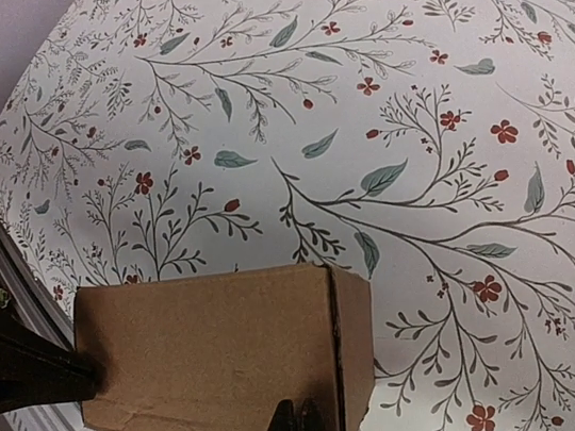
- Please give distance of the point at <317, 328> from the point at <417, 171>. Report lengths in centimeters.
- about 13.7 centimeters
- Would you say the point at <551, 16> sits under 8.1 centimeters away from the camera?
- no
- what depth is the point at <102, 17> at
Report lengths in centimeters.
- about 35.8 centimeters
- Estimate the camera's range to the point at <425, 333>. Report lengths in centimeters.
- about 18.1 centimeters
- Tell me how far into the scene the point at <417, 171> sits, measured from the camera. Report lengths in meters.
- about 0.203 meters
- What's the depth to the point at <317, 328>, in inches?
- about 3.9 inches
